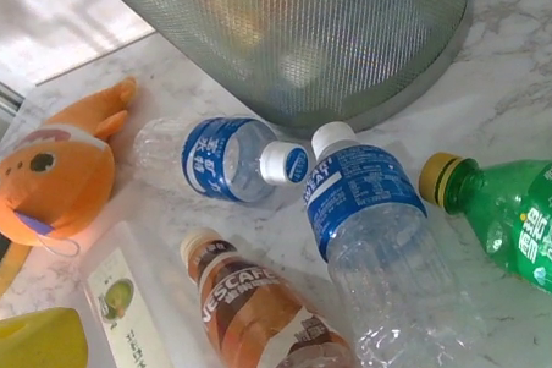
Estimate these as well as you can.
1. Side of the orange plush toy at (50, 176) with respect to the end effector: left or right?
left
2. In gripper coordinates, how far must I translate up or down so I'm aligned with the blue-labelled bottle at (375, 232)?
down: 6.4 cm
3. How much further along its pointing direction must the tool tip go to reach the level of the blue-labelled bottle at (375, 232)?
13.0 cm
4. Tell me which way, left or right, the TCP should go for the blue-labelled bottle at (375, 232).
right
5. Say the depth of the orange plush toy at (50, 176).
42.1 cm
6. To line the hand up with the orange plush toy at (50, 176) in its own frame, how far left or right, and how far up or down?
left: 24.0 cm, down: 12.4 cm
